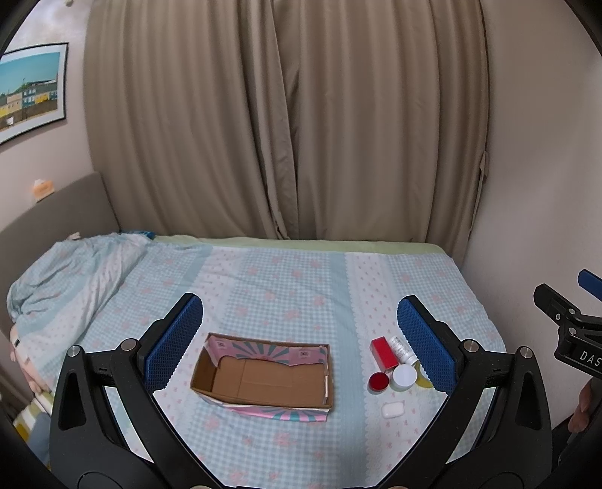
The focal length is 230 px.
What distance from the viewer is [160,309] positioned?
0.68 m

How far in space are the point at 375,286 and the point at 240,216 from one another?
672 millimetres

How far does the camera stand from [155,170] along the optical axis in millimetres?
989

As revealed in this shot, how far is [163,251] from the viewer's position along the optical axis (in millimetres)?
958

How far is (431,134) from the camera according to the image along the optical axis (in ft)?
2.57

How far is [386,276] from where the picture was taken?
2.710 ft

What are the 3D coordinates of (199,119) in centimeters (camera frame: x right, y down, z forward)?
(-43.6, -47.9, 83.8)

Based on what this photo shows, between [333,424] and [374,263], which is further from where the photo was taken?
[374,263]

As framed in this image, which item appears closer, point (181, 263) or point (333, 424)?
point (333, 424)

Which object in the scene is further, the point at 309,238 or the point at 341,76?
the point at 309,238

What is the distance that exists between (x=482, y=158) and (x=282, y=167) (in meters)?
0.90

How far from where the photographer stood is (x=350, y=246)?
100.3 cm

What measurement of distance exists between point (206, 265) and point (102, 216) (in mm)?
835

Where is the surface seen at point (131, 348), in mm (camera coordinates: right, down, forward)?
(-63, 43, 60)

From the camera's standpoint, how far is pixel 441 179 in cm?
90.0

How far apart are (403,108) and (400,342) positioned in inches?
32.08

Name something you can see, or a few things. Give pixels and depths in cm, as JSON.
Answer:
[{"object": "bed", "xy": [286, 278], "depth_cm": 83.5}, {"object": "box", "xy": [263, 376], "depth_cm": 50.8}]

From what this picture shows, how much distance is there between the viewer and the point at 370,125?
2.651ft
